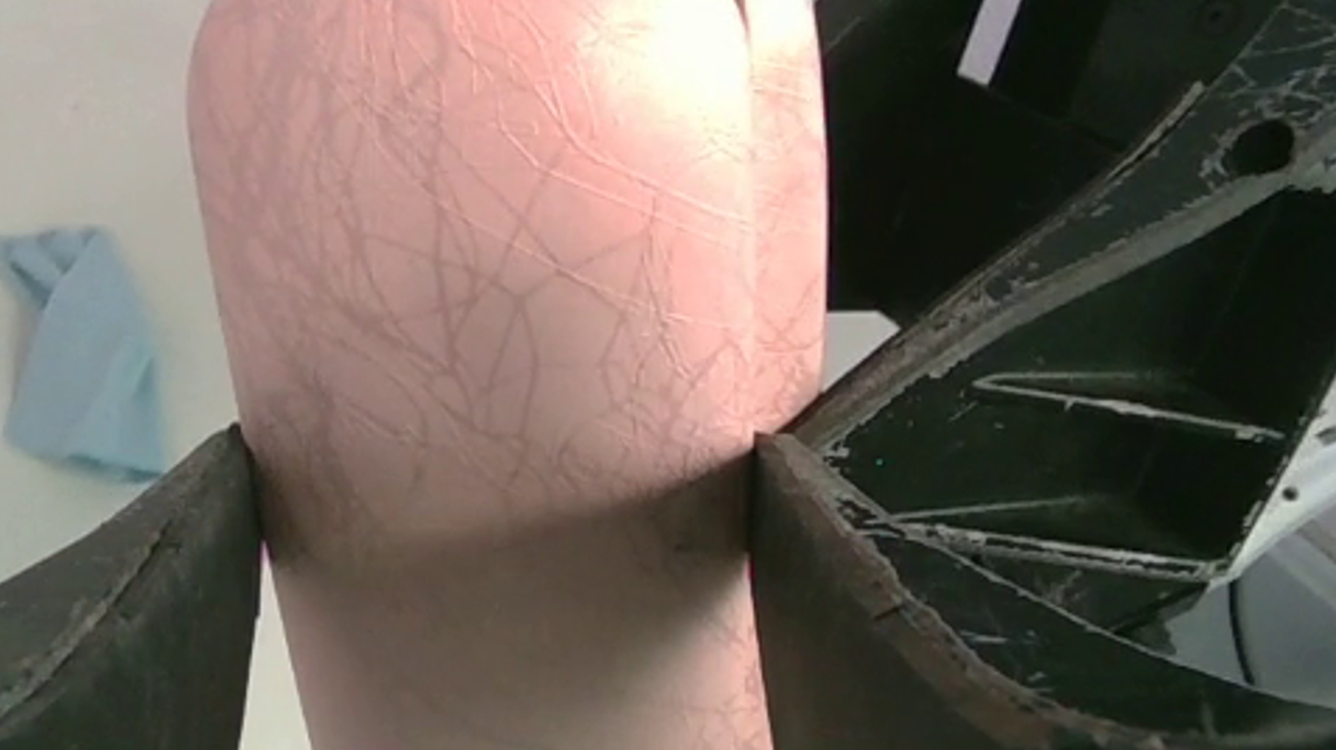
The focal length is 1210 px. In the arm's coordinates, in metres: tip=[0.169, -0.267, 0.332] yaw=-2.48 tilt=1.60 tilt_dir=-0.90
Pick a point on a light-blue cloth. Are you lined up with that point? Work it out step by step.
Light-blue cloth: pixel (82, 418)
Going straight down, the gripper lands at: (507, 463)
Error right in the image: about -0.065 m
Error up in the image: about 0.203 m
Image right, in the arm's axes = (cos(yaw), sin(yaw)) = (cos(-2.48), sin(-2.48)) = (-0.789, -0.614)
Image up, in the arm's axes = (-sin(yaw), cos(yaw)) = (0.614, -0.789)
Move = error right * image right + error up * image up = -0.065 * (-0.789, -0.614) + 0.203 * (0.614, -0.789) = (0.176, -0.120) m
New position = tip + move = (0.169, -0.267) + (0.176, -0.120) = (0.345, -0.387) m
Length of the move = sqrt(0.176^2 + (-0.120)^2) = 0.213 m
Lined up (within 0.02 m)? 0.213 >= 0.02, so no
